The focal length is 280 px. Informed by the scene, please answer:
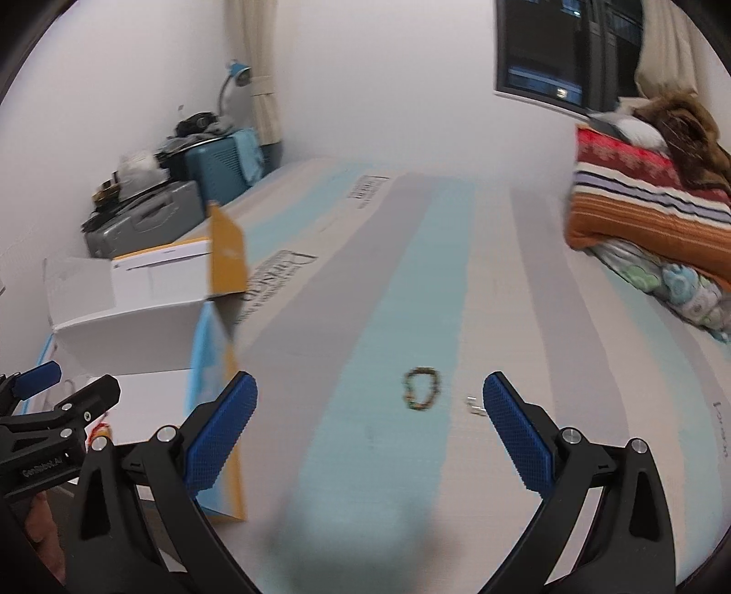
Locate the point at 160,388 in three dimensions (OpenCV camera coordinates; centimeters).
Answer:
(-31.6, 13.4, 31.3)

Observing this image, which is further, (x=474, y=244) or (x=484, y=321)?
(x=474, y=244)

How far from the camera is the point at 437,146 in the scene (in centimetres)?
103.8

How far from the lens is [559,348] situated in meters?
0.402

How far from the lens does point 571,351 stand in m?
0.393

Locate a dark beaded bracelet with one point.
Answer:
[421, 389]

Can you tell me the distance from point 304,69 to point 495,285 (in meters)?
1.212

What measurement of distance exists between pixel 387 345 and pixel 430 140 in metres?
0.982

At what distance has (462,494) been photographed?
23.6cm

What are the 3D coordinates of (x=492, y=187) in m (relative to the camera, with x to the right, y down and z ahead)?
(0.483, -0.451, 1.009)

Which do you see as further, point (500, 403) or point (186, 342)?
point (186, 342)

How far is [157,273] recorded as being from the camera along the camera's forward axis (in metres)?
0.462

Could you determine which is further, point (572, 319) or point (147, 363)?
point (572, 319)

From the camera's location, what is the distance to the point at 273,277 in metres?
0.555

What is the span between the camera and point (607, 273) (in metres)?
0.618

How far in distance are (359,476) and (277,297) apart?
0.351m

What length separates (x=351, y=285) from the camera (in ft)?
1.765

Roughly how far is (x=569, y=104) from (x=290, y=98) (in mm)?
1244

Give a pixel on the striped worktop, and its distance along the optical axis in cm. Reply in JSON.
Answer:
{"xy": [571, 320], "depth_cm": 46.1}
